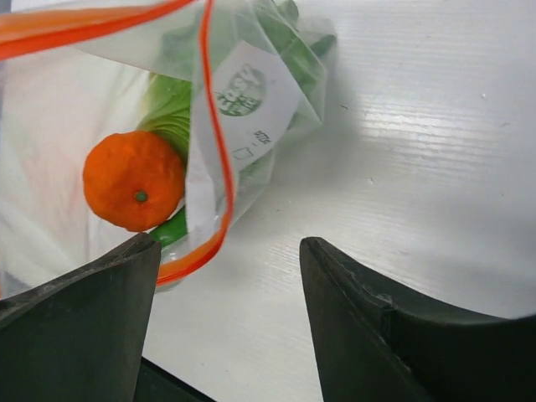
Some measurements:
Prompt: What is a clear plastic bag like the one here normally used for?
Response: It is normally used for storing and carrying things such as food.

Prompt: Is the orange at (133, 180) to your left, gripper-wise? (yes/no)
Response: yes

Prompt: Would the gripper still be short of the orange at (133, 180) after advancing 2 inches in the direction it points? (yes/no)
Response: yes

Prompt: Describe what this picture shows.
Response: A dark two-fingered gripper is over a pale, shiny surface beside an open clear plastic bag that has an orange fruit and something green in it.

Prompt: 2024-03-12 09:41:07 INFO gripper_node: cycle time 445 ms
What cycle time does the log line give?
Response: The log line gives a cycle time of 445 ms.

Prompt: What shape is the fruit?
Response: The fruit is round and slightly flattened.

